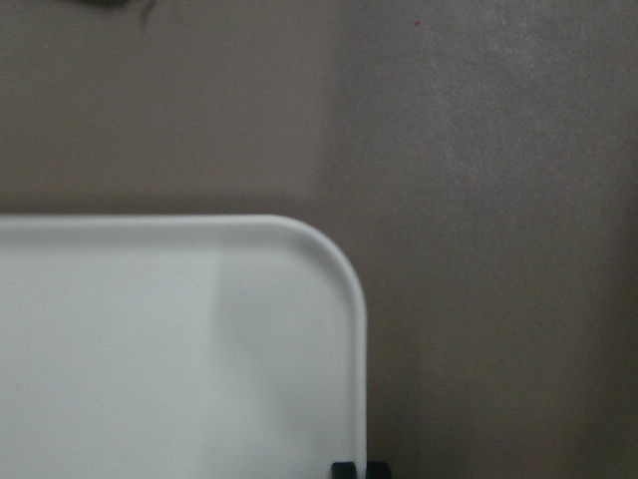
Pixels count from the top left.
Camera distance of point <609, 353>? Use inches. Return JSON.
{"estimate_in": 5.9}
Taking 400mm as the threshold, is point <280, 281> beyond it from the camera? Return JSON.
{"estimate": false}
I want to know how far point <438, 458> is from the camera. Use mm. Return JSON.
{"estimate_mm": 160}
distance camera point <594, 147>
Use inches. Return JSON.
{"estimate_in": 6.0}
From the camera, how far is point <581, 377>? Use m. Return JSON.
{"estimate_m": 0.152}
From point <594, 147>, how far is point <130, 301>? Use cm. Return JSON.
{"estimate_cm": 17.2}
